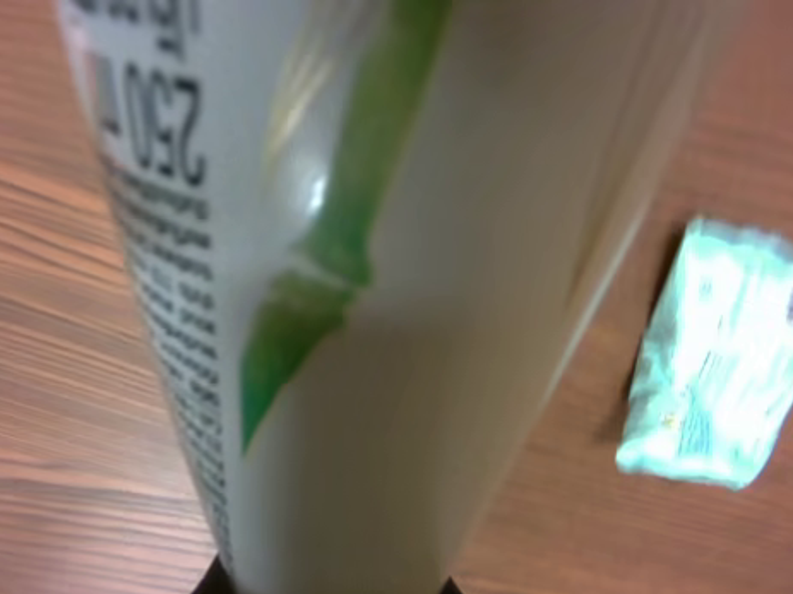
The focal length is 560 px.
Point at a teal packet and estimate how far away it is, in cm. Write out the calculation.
Location: (728, 339)
Edges: (689, 479), (759, 232)
Apparent span = sqrt((759 - 689)**2 + (479 - 232)**2) = 257 px
Actual span ~ 12.9 cm
Distance = focal length * actual span / apparent span = 560 * 12.9 / 257 = 28.1 cm
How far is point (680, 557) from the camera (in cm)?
32.9
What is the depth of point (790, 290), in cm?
26.6
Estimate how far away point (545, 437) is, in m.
0.311
